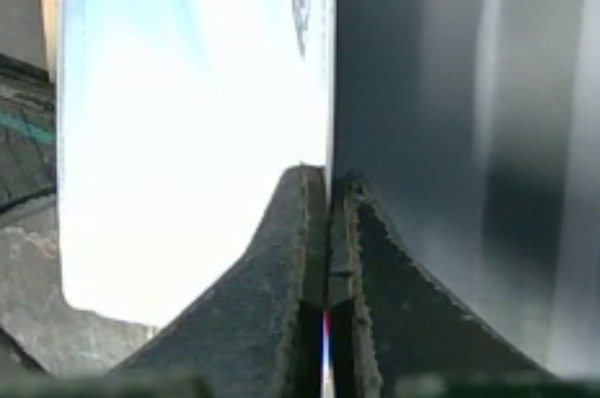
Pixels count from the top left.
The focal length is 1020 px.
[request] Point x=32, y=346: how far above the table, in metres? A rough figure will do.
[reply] 0.00
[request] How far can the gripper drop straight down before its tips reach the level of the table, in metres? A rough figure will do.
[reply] 0.02
